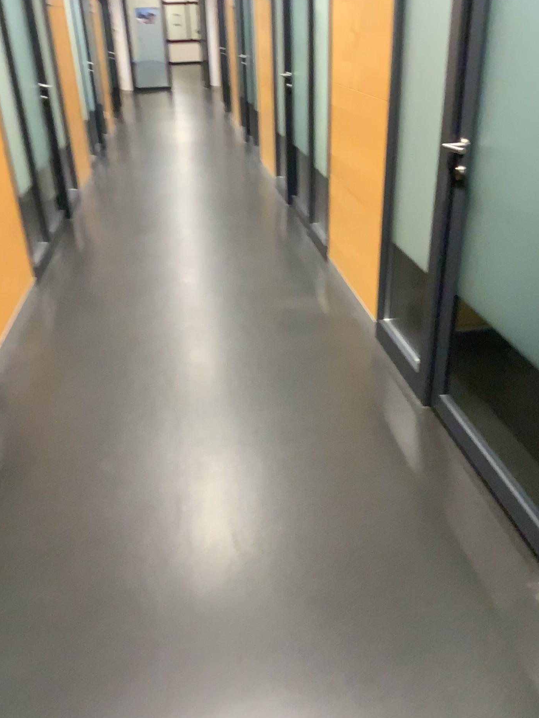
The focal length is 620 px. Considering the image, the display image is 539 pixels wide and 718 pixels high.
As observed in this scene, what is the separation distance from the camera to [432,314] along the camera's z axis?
2.24m

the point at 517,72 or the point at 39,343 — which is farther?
the point at 39,343

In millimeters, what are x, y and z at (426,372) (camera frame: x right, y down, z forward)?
(598, 51, 2357)

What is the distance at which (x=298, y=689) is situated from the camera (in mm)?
1457

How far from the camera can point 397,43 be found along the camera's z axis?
239cm

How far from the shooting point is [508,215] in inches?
68.7

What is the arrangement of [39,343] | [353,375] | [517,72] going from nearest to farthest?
1. [517,72]
2. [353,375]
3. [39,343]

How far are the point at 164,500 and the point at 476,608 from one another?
1.00 metres

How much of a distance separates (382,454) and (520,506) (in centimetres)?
52

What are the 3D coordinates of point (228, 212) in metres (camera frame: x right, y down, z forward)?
(-0.33, -1.18, 4.94)

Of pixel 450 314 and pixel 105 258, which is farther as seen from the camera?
pixel 105 258

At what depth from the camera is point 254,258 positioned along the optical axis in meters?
4.07

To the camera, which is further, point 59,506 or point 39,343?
point 39,343

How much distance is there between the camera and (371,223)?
2.87 m

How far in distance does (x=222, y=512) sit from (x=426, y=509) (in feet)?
2.14

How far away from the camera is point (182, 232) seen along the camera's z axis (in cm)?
457

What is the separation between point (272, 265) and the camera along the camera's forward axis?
13.0ft

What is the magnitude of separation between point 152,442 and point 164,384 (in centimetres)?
43

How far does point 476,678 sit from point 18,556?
131 cm

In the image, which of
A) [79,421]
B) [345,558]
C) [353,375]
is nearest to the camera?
[345,558]

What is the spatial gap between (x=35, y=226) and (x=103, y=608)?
354cm

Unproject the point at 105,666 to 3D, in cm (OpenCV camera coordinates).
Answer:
(-40, 75, 154)

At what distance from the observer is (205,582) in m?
1.75
